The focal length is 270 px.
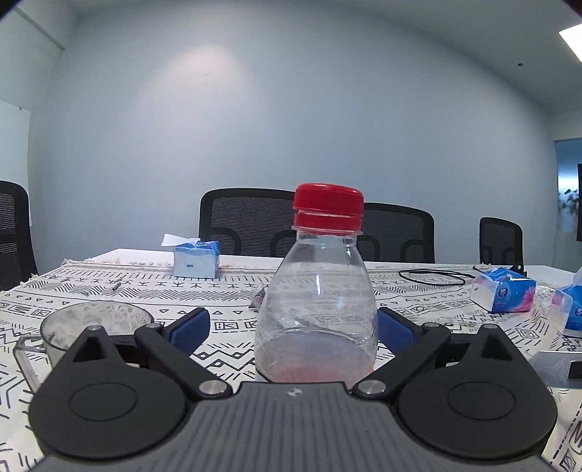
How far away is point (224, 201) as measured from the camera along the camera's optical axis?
1.047 m

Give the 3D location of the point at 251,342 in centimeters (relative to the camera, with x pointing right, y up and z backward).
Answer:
(-5.3, -12.2, -33.0)

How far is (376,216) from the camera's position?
4.113 ft

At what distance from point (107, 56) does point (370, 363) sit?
8.481 ft

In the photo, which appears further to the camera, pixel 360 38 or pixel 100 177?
pixel 360 38

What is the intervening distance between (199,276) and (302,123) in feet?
4.709

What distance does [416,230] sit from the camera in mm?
1260

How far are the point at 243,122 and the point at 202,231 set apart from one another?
3.251 feet

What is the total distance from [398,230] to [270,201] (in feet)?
2.105

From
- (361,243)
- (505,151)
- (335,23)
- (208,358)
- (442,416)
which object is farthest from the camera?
(505,151)

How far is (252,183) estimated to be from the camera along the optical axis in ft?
5.526

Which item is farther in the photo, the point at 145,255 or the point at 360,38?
the point at 360,38

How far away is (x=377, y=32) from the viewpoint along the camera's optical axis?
1674mm

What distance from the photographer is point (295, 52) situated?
1.629 m

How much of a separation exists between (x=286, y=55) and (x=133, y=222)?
1605 mm

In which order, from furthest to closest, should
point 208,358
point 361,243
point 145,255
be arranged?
1. point 361,243
2. point 145,255
3. point 208,358

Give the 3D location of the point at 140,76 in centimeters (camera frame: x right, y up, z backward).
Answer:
(-114.0, 128.0, -147.3)

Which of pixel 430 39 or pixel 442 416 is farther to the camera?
pixel 430 39

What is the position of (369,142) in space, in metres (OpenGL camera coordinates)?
(0.530, 0.738, -1.741)

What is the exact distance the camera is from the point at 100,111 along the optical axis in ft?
4.710

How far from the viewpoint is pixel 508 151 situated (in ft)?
6.228

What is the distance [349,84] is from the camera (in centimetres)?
169.4

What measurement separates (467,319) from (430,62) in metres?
2.389
